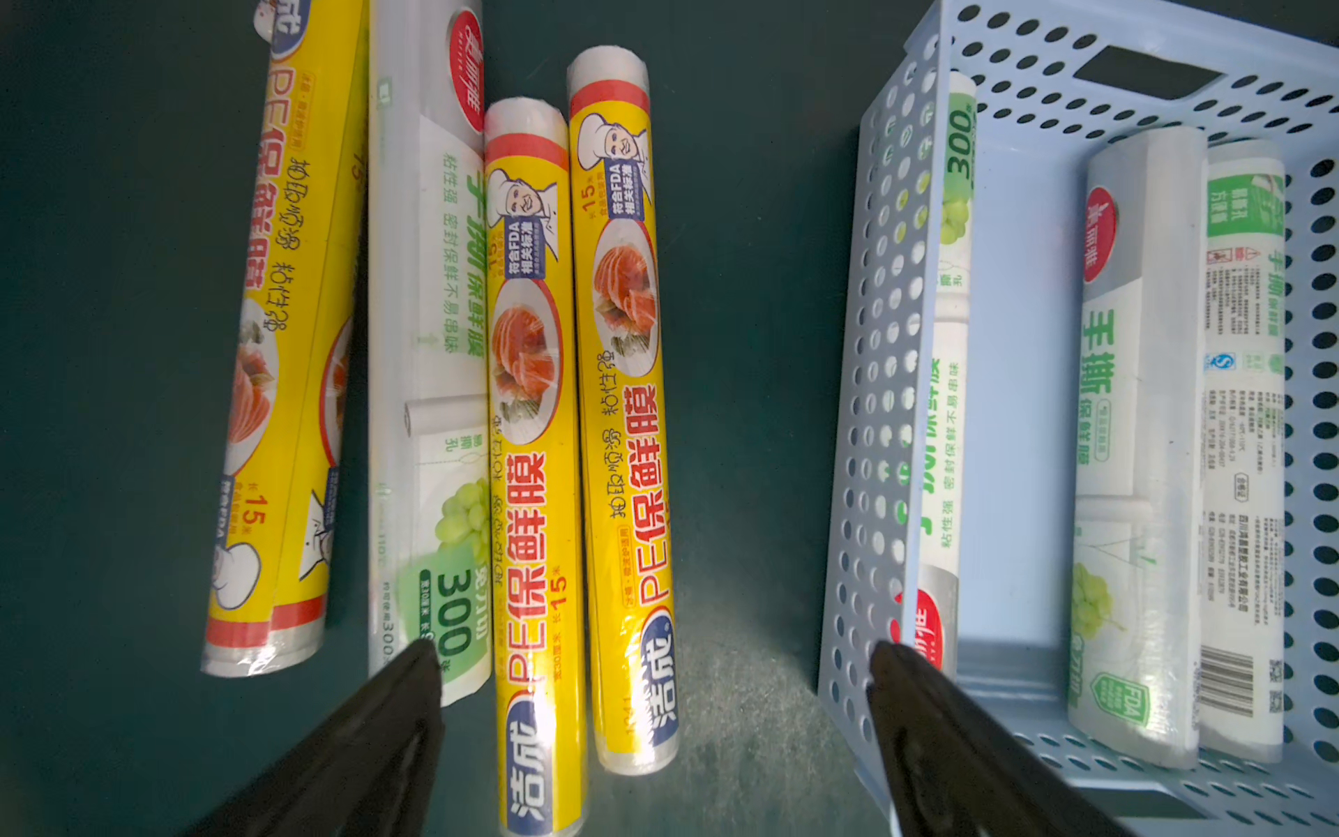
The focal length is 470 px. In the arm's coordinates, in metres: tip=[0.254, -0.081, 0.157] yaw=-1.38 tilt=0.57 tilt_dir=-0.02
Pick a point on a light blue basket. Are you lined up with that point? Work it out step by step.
Light blue basket: at (1020, 44)
Where the gripper would land: (630, 555)
Offset right in the picture ≈ 0.183 m
Offset up in the picture ≈ 0.218 m
Picture right, in the arm's axes = (cos(yaw), sin(yaw)) = (cos(-1.38), sin(-1.38)) = (0.190, -0.982)
Picture up, in the arm's axes = (-sin(yaw), cos(yaw)) = (0.982, 0.190)
Move = offset right × picture right + offset up × picture up = 0.183 × (0.190, -0.982) + 0.218 × (0.982, 0.190) = (0.249, -0.138) m
Target = tip + move = (0.254, -0.081) + (0.249, -0.138) = (0.503, -0.219) m
Distance to move = √(0.249² + (-0.138)²) = 0.285 m
Lined up (within 0.02 m)? 0.285 ≥ 0.02, so no
